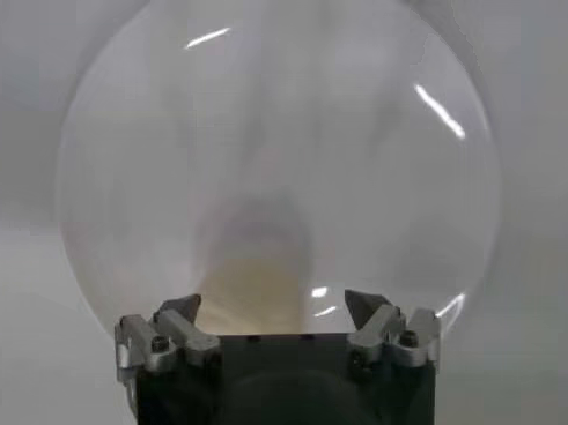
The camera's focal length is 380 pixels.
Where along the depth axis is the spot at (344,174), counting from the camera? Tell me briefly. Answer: Approximately 29.9 cm.
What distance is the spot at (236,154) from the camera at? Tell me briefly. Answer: Depth: 28.9 cm.
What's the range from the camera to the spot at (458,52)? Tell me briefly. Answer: Roughly 31.3 cm.
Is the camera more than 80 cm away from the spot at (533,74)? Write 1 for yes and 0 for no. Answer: 0
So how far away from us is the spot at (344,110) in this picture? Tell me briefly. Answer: About 29.6 cm.
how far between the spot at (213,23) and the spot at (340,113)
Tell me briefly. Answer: ~11.4 cm
